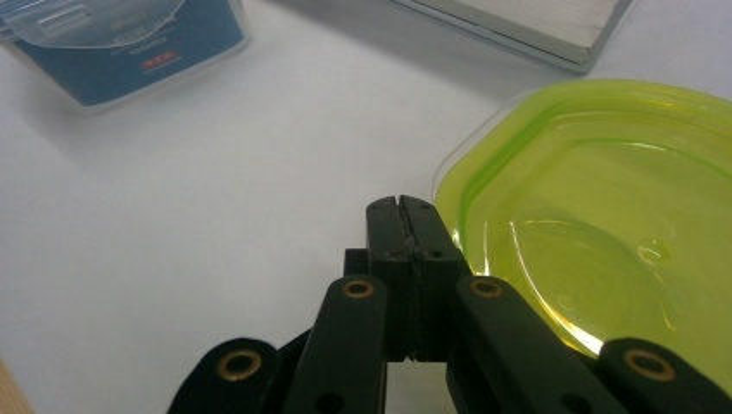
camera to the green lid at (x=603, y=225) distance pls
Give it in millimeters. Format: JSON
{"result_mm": 161}
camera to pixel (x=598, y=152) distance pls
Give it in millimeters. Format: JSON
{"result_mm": 176}
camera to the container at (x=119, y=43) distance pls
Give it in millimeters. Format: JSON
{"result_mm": 187}
